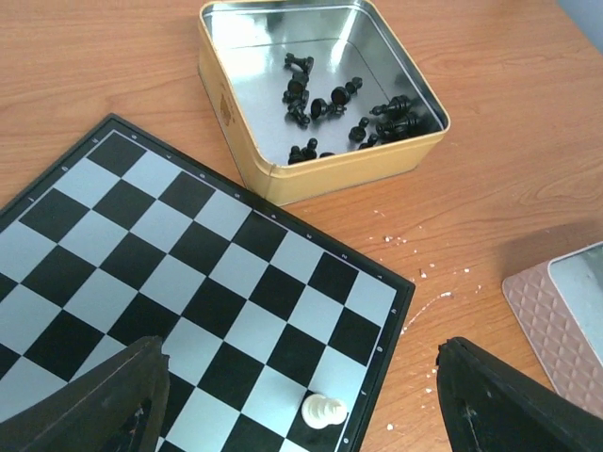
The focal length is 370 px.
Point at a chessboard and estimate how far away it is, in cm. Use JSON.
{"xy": [130, 244], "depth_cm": 25.4}
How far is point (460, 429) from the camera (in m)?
0.087
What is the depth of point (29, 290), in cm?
22.7
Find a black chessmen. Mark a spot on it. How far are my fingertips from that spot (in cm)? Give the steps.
Where the fingertips would meet: at (303, 361), depth ≈ 9.5 cm
Black chessmen: at (356, 136), depth ≈ 35.3 cm
Ahead = object depth - fingertip depth = 35.3 - 9.5 = 25.8 cm
Right of the fingertips ≈ 5.4 cm
Down from the fingertips ≈ -12.2 cm
Straight-line distance = √(ahead² + right² + down²) = √(25.8² + 5.4² + (-12.2)²) = 29.0 cm
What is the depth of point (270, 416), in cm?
22.7
